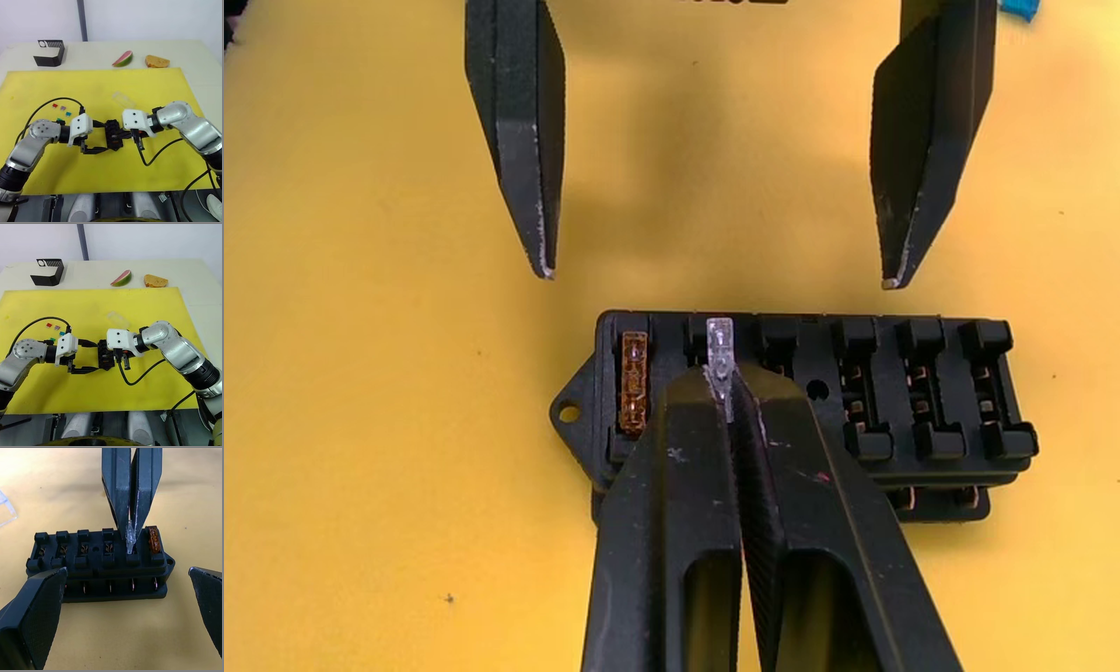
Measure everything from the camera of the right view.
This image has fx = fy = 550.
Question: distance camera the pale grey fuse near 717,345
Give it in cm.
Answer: 10.6 centimeters

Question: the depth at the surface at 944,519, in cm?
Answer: 12.3 centimeters

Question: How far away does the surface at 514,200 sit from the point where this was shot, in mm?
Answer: 100 millimeters

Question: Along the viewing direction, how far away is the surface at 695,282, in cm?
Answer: 14.9 centimeters

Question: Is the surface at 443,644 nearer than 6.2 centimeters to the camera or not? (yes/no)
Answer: No

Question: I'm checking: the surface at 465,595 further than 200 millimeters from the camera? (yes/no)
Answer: No

